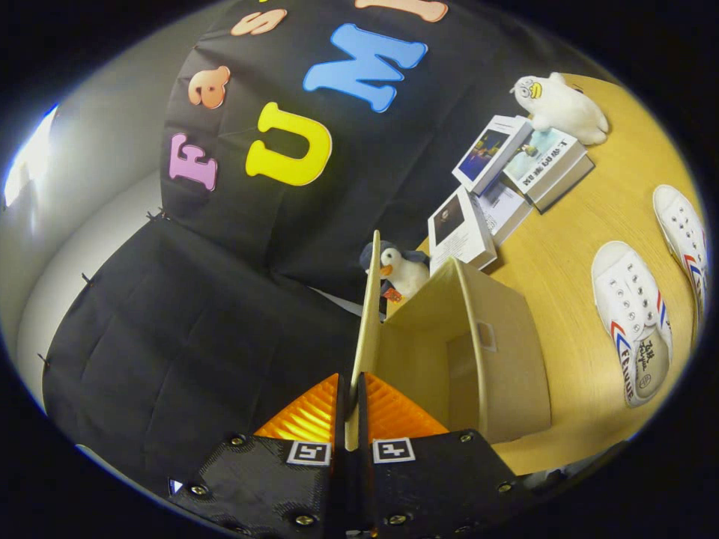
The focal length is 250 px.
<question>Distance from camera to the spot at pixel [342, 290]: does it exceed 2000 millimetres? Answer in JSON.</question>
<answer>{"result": false}</answer>
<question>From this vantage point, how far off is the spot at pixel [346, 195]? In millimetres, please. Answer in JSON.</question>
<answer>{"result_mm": 849}</answer>
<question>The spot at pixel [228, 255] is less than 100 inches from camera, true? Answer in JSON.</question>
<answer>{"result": true}</answer>
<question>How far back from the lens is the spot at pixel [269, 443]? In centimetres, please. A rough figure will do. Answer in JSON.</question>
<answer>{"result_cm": 6}</answer>
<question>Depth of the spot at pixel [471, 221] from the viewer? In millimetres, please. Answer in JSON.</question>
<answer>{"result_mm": 478}</answer>
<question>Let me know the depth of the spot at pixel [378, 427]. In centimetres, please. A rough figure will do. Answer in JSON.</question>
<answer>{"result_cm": 8}</answer>
